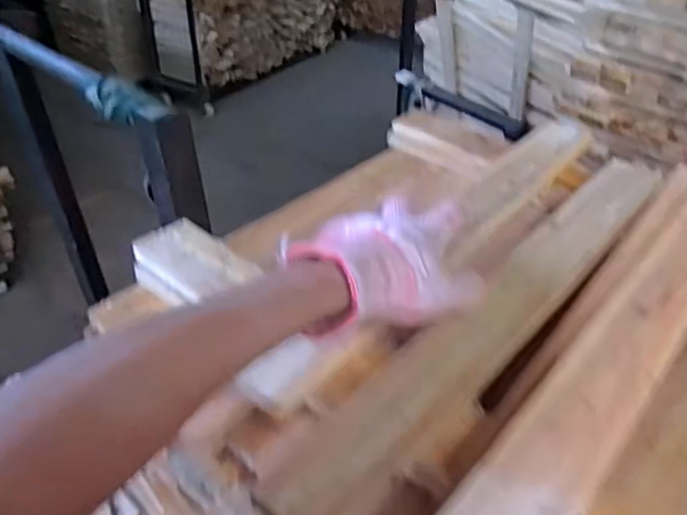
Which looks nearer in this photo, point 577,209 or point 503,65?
point 577,209

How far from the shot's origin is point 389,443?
36.3cm

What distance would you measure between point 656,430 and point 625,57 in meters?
0.565

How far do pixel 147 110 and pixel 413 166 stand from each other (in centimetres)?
32.0

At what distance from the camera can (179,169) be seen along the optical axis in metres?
0.796

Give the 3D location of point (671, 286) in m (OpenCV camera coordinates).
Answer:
(0.241, 0.021, 0.445)

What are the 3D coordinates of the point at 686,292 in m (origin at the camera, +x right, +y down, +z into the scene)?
(0.251, 0.026, 0.441)

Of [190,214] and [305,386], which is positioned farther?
[190,214]

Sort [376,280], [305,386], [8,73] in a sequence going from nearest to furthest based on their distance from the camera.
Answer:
[376,280]
[305,386]
[8,73]

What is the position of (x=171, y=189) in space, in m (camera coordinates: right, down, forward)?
(-0.212, -0.084, 0.799)

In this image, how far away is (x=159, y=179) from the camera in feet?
2.647

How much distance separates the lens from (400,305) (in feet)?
1.255

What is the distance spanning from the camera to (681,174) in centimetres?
60.2

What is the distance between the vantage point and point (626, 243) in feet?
1.665

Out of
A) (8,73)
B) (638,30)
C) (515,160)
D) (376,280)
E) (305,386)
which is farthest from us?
(8,73)

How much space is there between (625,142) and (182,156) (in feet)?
1.987

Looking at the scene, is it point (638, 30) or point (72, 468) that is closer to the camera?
point (72, 468)

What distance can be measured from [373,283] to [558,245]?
0.213 meters

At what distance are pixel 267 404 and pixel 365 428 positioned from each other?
2.65 inches

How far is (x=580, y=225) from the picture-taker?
532 mm

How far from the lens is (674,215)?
1.741ft

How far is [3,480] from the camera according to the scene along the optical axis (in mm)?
247

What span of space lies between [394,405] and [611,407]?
0.424 feet
